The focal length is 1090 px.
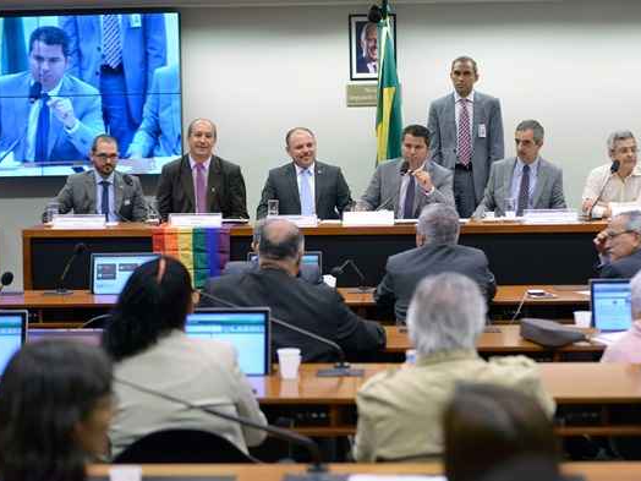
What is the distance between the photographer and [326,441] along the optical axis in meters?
3.82

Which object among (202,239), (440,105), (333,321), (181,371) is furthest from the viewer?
(440,105)

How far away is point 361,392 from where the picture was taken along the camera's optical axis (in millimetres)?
2854

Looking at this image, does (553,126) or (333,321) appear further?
(553,126)

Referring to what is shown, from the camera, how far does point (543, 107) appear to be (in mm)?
9685

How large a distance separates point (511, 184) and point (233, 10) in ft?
10.4

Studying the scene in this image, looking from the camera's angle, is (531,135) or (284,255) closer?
(284,255)

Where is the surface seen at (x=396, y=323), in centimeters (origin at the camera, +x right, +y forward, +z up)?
(39, 563, -43)

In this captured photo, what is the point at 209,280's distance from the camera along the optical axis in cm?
458

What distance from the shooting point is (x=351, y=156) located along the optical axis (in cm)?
971

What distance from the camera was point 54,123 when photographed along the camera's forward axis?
31.0 feet

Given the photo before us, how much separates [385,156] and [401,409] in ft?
20.8

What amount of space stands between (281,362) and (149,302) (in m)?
0.81

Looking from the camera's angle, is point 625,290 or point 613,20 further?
point 613,20

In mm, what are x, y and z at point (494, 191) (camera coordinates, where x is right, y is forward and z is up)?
(1287, 8056, 361)

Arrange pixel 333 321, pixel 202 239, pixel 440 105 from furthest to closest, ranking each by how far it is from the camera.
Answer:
pixel 440 105 → pixel 202 239 → pixel 333 321

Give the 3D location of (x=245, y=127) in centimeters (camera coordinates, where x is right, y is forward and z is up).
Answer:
(-67, 975, 101)

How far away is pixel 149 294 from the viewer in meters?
3.23

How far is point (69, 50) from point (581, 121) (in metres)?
4.55

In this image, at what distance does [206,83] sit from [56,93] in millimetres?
1301

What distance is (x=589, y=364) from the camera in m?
4.00

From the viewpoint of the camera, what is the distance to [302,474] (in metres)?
2.73

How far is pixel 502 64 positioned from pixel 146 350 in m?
7.06
